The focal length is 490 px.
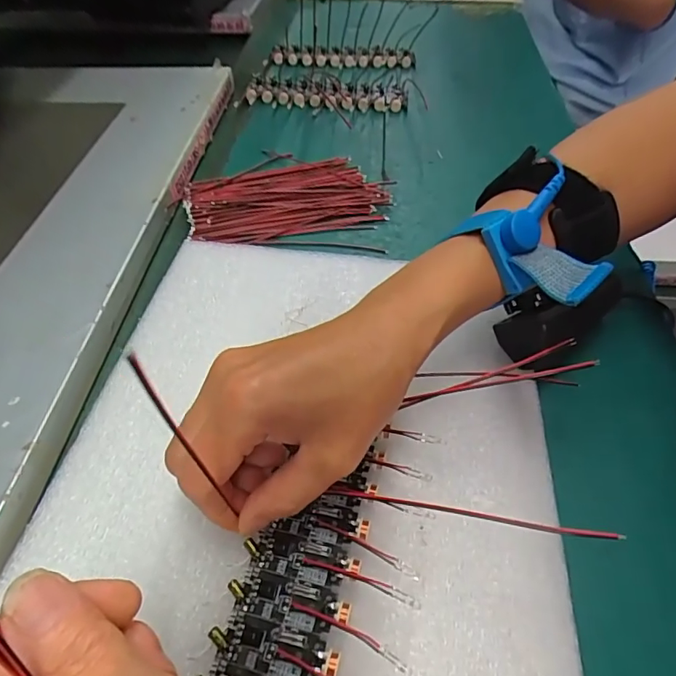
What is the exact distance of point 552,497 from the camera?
0.213m

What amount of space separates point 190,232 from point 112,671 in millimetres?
286

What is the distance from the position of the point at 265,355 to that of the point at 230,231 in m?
0.198

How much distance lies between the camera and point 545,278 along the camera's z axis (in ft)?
0.638

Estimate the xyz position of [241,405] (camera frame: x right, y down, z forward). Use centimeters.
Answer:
(-3.2, 2.2, 16.1)

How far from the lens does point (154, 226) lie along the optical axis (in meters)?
0.335

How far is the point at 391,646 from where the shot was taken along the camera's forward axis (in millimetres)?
175

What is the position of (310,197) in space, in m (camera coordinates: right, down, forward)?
(-0.021, -0.106, 0.368)

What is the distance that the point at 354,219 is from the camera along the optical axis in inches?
14.21

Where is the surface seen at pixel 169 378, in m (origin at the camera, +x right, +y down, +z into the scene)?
(-0.087, 0.021, 0.255)

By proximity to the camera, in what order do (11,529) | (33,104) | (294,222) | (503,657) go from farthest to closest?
(33,104) > (294,222) > (11,529) > (503,657)

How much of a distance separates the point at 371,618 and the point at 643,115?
25.6 cm

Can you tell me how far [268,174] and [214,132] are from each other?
97 millimetres

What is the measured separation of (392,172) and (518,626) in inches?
13.11

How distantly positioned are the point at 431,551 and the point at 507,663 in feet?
0.143

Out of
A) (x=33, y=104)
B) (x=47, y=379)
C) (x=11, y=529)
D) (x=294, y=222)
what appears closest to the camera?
(x=11, y=529)

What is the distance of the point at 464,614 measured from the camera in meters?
0.182

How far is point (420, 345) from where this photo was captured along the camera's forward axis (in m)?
0.189

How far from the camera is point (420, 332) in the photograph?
0.189 meters

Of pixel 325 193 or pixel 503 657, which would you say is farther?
pixel 325 193

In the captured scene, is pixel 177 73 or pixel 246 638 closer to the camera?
pixel 246 638

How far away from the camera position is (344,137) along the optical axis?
17.20 inches
